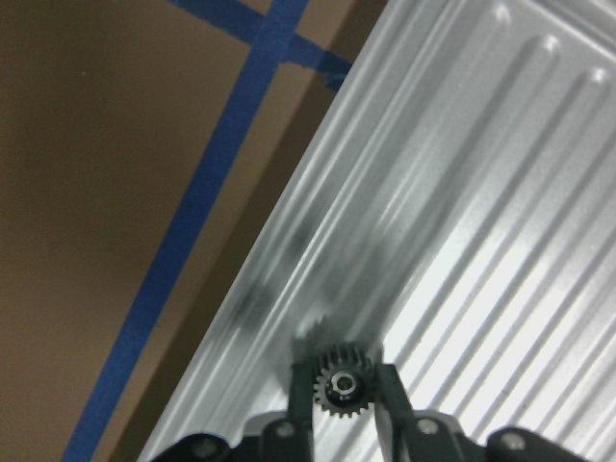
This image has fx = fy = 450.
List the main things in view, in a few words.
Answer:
Ribbed silver tray, small dark gear-like part, black gripper, blue tape, brown surface
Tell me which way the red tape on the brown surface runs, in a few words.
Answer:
The tape is blue, running diagonally.
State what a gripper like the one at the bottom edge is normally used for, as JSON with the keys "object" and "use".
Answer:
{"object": "gripper", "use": "grasping and holding objects"}
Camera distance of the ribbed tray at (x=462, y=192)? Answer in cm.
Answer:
Around 14.9 cm.
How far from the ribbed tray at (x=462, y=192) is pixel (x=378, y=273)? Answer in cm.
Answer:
Around 3.9 cm.
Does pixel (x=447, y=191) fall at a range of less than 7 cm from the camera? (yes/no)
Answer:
No.
